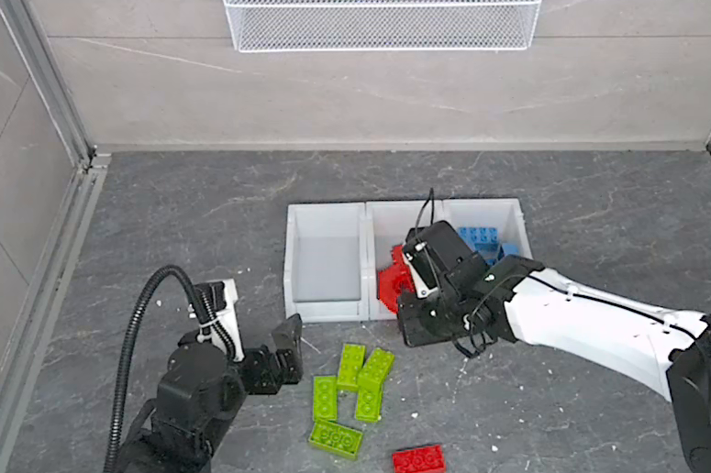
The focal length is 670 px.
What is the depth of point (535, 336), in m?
0.642
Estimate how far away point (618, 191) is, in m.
1.176
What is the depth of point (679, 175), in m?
1.202
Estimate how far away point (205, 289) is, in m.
0.716
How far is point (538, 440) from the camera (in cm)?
89.1
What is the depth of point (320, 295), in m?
1.035
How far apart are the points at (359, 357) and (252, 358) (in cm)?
24.4
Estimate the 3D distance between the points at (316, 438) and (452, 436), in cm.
18.2
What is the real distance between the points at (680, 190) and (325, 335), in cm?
68.1
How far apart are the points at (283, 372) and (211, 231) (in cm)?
41.2
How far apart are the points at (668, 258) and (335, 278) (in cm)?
54.1
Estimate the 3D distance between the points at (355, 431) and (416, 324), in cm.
17.2
